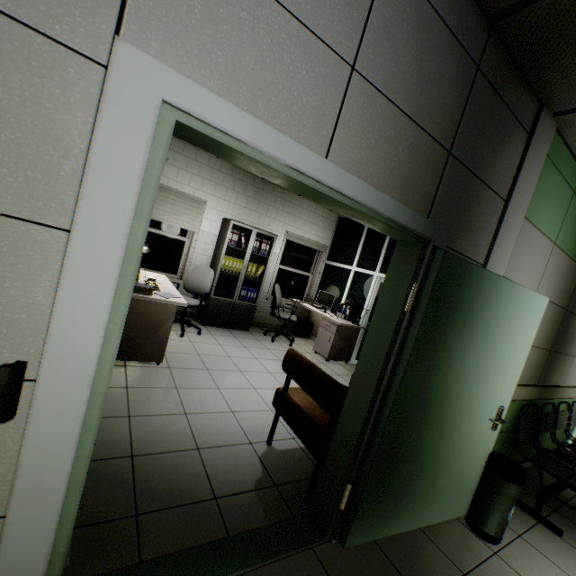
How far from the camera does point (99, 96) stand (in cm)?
84

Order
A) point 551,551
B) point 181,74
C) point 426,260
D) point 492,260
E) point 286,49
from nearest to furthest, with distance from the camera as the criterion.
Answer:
point 181,74, point 286,49, point 426,260, point 492,260, point 551,551

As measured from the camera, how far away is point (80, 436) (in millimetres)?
1023

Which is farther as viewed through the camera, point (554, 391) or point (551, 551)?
point (554, 391)

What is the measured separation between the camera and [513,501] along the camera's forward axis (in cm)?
232

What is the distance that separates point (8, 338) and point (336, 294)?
21.5 feet

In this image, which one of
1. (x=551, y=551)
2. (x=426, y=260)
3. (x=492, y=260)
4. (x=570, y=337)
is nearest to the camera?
(x=426, y=260)

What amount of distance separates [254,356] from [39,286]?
4.26 m

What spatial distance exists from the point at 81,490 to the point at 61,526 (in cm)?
15

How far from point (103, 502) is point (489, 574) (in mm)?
2678

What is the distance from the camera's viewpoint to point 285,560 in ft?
5.70

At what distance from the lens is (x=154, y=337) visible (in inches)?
140

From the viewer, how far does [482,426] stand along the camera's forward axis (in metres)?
2.35

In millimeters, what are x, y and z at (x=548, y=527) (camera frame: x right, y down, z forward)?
(2486, 2289, 2748)

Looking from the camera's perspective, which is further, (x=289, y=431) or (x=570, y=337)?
(x=570, y=337)

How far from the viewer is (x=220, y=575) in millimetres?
1530

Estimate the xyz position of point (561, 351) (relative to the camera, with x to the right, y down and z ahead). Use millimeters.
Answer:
(3403, 790, 3588)

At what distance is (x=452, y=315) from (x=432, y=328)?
185 millimetres

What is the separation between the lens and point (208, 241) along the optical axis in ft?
19.8

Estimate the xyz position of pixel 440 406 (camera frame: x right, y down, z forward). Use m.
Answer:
(1.07, 0.83, 2.03)

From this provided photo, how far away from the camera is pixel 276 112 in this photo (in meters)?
1.12

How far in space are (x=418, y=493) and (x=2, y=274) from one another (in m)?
2.71
